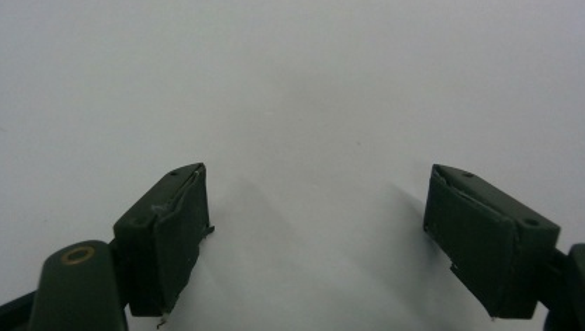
Q1. Depth reading at the surface at (514, 184)? Reply in plain English.
A1. The camera is separated from the surface at (514, 184) by 12.1 centimetres.

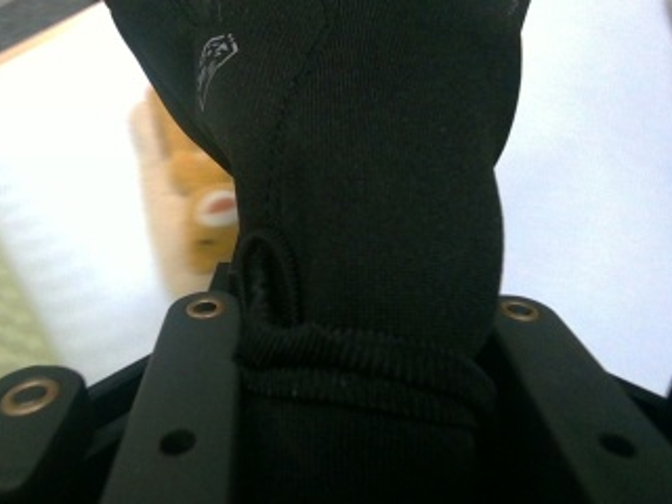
Q2. Depth reading at the surface at (469, 225)? Reply in plain English.
A2. The camera is separated from the surface at (469, 225) by 7.2 centimetres.

